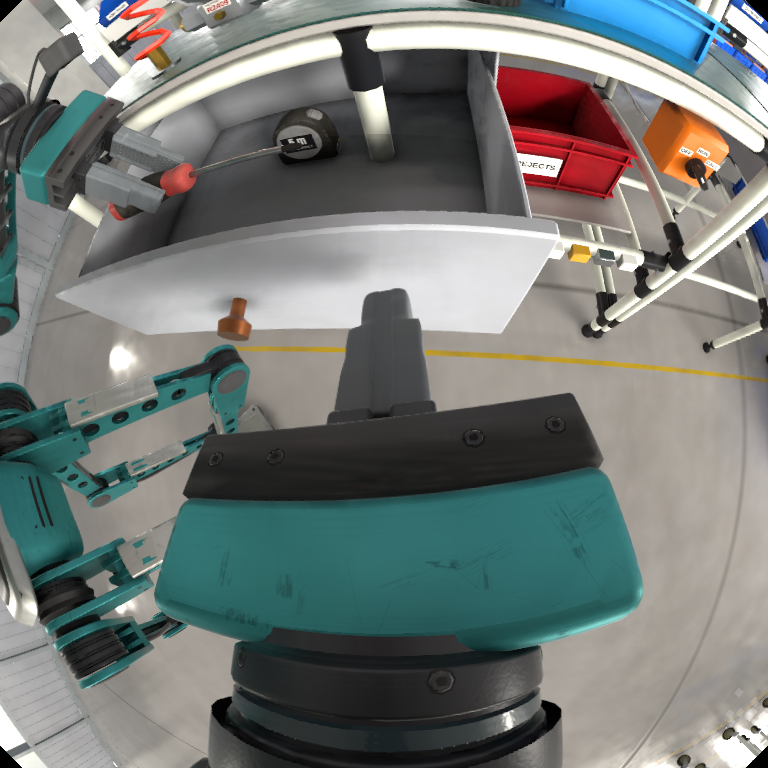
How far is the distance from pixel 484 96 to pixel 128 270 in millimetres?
340

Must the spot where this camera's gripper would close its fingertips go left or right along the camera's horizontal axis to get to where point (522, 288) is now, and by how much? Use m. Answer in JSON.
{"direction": "right", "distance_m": 0.082}

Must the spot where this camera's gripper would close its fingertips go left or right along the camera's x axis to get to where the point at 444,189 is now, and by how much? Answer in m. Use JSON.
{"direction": "right", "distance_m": 0.059}

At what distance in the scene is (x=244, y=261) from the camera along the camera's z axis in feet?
0.548

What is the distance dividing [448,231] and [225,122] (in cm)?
51.2

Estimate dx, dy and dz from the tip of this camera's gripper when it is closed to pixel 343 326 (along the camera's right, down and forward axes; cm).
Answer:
(-4.0, -1.9, 13.2)

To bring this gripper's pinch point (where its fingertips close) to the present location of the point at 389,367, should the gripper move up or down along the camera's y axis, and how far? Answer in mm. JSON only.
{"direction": "down", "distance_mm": 28}

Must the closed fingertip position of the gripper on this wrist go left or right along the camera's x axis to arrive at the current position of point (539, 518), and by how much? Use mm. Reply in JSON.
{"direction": "right", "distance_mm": 23}

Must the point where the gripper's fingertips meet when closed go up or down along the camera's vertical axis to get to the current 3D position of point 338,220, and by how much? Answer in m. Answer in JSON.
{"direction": "up", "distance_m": 0.046}

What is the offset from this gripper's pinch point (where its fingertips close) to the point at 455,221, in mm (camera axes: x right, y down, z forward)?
(30, -41, -20)

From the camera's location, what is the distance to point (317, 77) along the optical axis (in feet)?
0.951

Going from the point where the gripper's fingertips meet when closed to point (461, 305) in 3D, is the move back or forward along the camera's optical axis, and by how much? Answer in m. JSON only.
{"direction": "forward", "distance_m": 0.066}

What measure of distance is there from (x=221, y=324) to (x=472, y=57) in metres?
0.404

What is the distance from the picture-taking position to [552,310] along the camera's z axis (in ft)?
2.601

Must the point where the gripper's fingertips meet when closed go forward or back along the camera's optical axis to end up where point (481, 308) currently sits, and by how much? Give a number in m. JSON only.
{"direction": "forward", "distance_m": 0.067}

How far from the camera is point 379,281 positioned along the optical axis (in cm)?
19.0

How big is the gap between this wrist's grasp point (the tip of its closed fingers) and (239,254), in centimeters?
9.5

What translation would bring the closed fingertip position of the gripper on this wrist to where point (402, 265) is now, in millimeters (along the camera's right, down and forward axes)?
(7, -33, 18)

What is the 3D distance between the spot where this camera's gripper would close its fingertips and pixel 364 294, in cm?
6.9

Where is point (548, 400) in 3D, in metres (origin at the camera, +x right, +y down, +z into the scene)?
(0.036, 0.004, 0.064)
